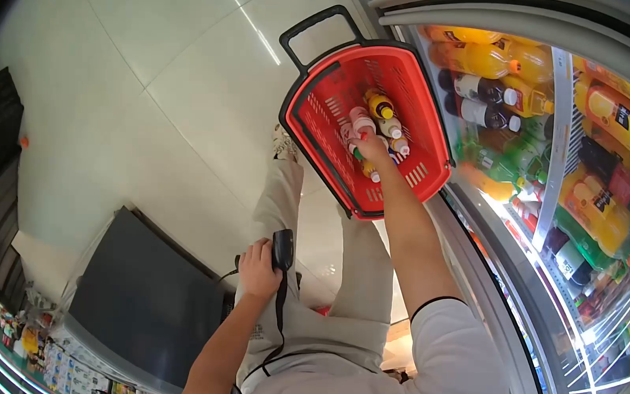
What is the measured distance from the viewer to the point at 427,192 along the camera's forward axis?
0.67 m

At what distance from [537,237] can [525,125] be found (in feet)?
1.11

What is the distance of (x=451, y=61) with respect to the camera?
0.47 m

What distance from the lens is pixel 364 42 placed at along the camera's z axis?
16.38 inches

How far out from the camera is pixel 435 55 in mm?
522

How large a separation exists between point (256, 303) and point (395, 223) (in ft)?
1.05

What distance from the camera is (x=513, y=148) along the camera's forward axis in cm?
54.8

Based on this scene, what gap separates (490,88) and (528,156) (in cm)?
23.7

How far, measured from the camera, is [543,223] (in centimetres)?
43.2

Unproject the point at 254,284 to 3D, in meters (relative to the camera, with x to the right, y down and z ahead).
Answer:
(-0.133, 0.187, 0.493)

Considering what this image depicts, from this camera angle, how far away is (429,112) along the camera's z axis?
513mm

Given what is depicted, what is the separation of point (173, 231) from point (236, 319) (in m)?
0.96

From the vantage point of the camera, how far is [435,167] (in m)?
0.65

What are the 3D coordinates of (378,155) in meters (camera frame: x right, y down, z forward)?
(0.138, -0.093, 0.519)

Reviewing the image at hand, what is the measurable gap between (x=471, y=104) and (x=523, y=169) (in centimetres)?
24.1

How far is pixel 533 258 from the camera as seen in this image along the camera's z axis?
0.52m

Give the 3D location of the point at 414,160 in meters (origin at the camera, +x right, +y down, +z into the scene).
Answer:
(0.319, -0.121, 0.731)
